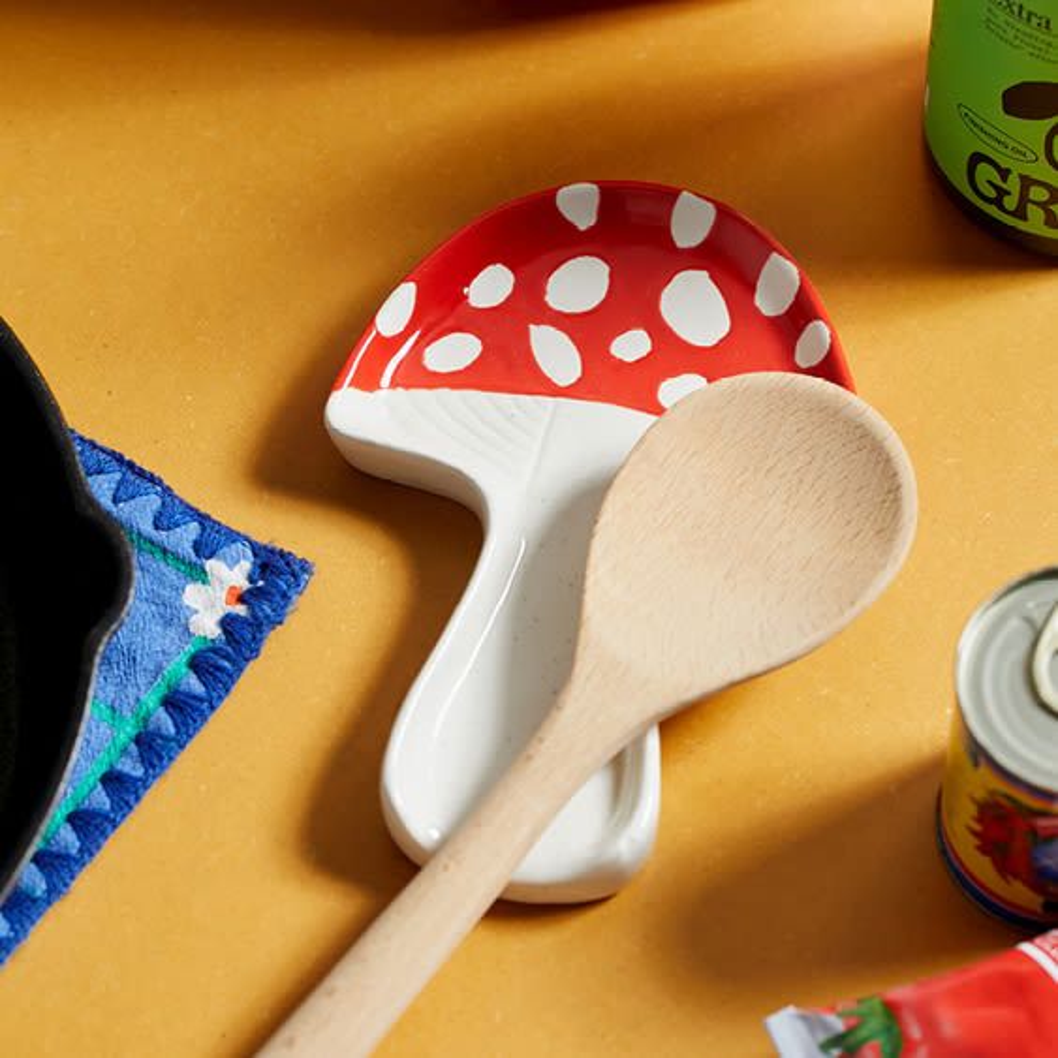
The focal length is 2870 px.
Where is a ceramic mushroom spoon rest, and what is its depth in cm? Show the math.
Location: (542, 465)
Opposite edges: (508, 893), (615, 188)
Apparent size = sqrt((615 - 508)^2 + (893 - 188)^2) = 713 px
Real size ≈ 17.9 cm
Distance from the camera = focal length * real size / apparent size = 2870 * 17.9 / 713 = 72.1 cm
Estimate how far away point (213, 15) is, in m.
0.818
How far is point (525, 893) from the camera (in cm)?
65.4
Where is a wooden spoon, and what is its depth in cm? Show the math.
Location: (658, 639)
Opposite edges: (269, 1057), (861, 403)
Apparent size = sqrt((861 - 269)^2 + (1057 - 403)^2) = 882 px
Real size ≈ 20.4 cm
Distance from the camera = focal length * real size / apparent size = 2870 * 20.4 / 882 = 66.4 cm
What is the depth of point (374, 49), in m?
0.807
